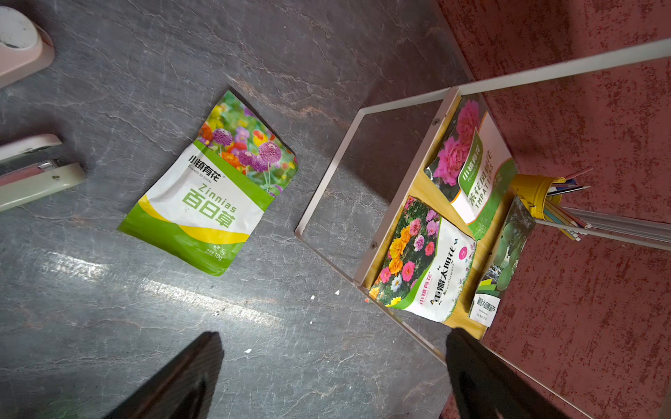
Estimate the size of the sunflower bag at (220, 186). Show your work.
Real size ≈ 17.3 cm
Edge pixels: (168, 251), (268, 129)
Apparent size = √((268 − 168)² + (251 − 129)²) = 158 px
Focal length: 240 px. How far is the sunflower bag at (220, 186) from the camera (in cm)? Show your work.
Depth = focal length × real size / apparent size = 240 × 17.3 / 158 = 26.3 cm
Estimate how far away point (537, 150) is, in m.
0.60
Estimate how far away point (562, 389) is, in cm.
61.0
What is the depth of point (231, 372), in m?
0.34
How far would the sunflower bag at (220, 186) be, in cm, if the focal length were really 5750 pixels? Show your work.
Depth = focal length × real size / apparent size = 5750 × 17.3 / 158 = 629.6 cm
